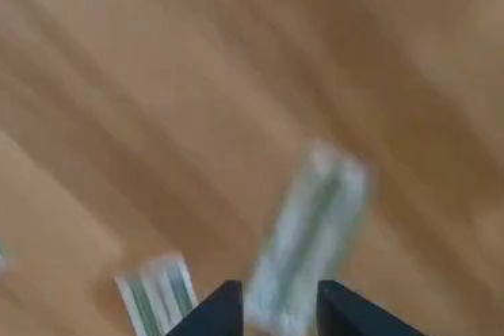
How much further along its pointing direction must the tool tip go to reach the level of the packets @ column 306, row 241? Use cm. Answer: The packets @ column 306, row 241: 10.7 cm.
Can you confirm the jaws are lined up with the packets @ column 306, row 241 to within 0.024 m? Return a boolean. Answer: False
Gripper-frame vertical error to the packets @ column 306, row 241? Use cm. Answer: The gripper should go 3.1 cm down.
